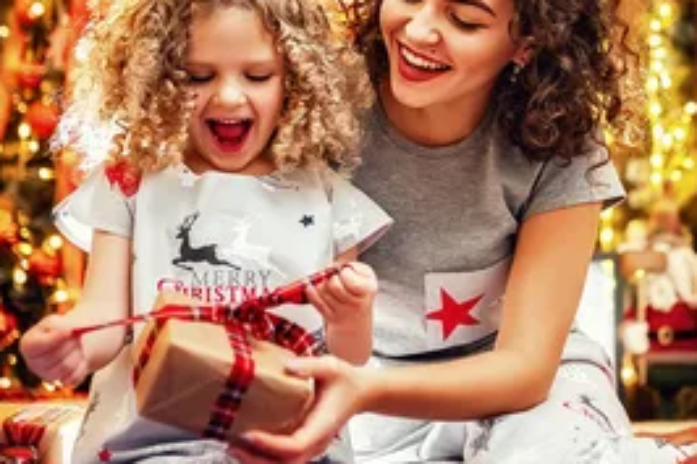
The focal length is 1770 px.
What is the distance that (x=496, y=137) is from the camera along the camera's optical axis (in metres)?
2.31

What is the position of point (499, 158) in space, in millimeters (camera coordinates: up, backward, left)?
(96, -2303, -196)

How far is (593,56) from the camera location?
226 cm

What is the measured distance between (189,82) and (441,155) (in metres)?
0.38

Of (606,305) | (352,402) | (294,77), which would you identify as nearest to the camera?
(352,402)

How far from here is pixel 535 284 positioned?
7.09ft

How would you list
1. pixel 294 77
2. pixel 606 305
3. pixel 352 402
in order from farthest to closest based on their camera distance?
1. pixel 606 305
2. pixel 294 77
3. pixel 352 402

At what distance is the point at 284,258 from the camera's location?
205cm

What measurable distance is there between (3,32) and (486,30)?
323 centimetres

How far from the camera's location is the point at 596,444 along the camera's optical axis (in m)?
2.21

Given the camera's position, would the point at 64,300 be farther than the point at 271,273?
Yes

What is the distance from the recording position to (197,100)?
208 cm

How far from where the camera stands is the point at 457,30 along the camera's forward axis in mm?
2153

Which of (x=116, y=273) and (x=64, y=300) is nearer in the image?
(x=116, y=273)

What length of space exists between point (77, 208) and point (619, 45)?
750 mm

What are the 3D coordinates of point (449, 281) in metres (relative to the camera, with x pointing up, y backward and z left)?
(-0.06, -2.29, -0.13)

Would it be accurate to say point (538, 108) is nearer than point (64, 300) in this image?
Yes

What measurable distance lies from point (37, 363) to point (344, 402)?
349 millimetres

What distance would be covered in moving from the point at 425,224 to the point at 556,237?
0.60ft

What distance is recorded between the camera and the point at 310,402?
1.71 meters

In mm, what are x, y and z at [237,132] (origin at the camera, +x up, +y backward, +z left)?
(116, -2078, 129)

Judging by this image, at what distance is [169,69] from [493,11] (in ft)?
1.33

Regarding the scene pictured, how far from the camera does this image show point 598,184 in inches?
89.3
